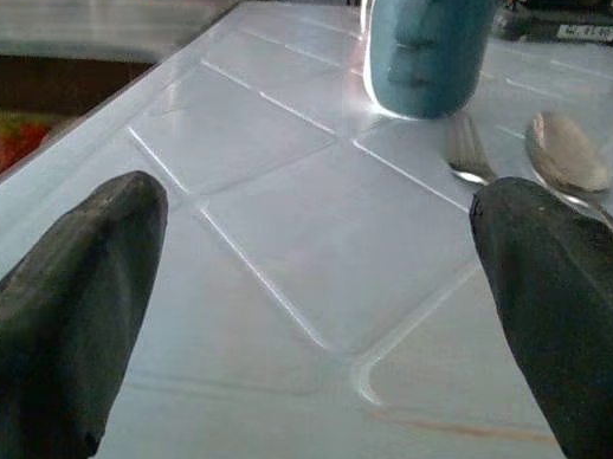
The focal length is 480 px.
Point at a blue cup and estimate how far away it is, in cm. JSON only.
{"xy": [431, 21], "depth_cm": 28.5}
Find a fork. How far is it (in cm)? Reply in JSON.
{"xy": [465, 153], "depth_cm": 27.5}
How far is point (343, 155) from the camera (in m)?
0.266
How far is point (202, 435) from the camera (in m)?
0.118
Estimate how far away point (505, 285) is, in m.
0.087
